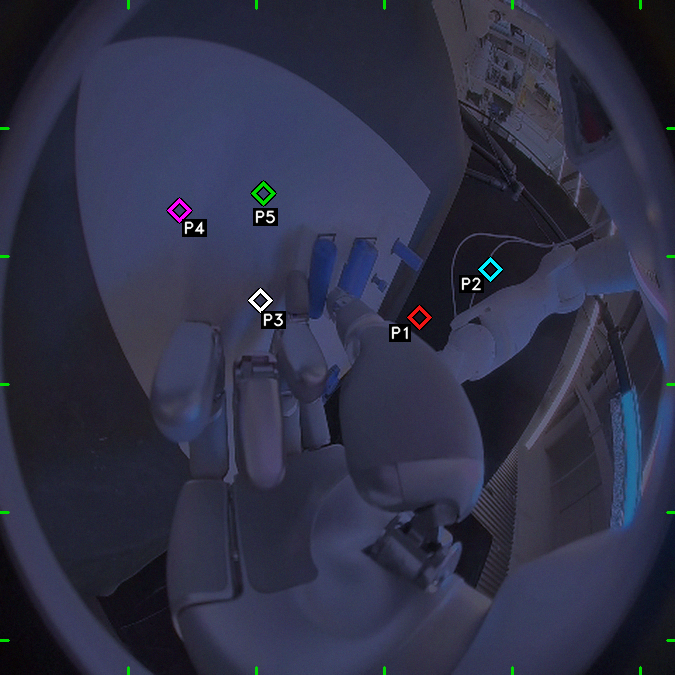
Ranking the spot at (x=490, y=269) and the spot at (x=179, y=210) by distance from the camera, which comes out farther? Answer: the spot at (x=490, y=269)
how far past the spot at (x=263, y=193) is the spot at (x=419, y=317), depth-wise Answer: 57.0 cm
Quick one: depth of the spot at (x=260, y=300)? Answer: 11.9 cm
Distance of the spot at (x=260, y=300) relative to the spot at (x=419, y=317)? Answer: 65.0 cm
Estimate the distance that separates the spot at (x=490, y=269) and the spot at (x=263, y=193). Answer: 72.0 cm
